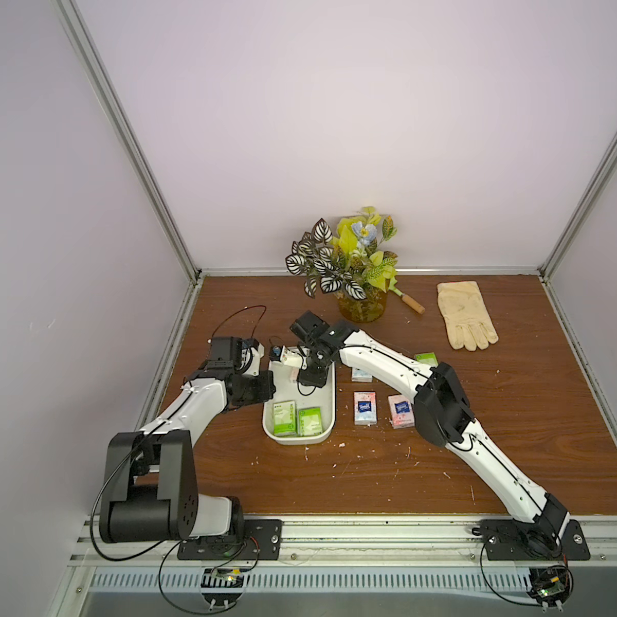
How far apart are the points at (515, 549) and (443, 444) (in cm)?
30.6
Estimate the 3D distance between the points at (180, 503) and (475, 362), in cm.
80.7
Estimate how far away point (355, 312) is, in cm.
109.8
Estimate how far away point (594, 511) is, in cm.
78.4
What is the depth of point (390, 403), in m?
0.917
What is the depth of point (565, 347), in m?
1.056
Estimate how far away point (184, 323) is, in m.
1.141
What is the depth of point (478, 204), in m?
1.081
